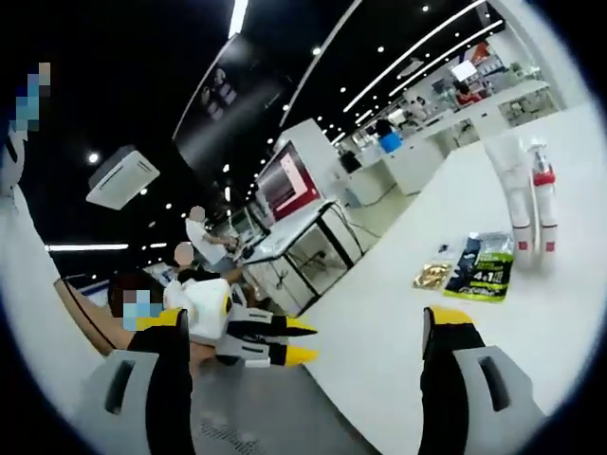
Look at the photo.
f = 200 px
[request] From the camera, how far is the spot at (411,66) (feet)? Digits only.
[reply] 11.7
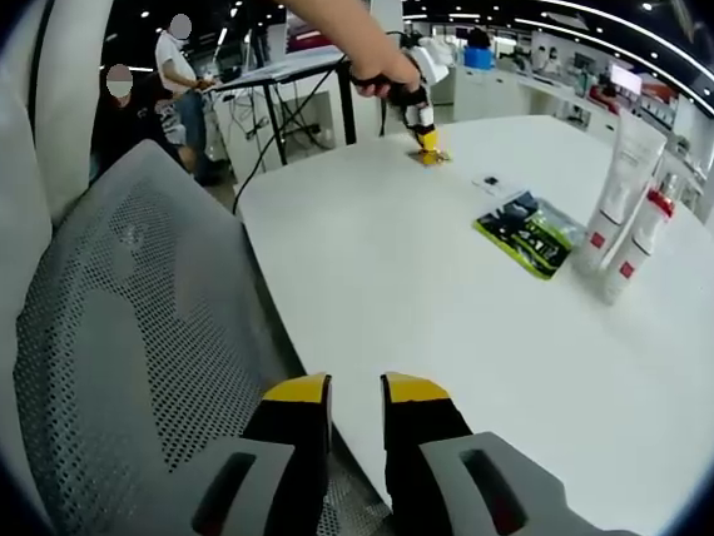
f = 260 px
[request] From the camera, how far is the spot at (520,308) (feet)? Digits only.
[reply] 0.7
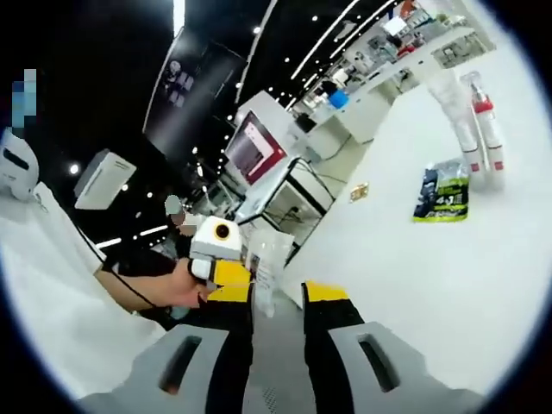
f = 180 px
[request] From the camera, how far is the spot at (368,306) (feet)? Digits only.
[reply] 0.7
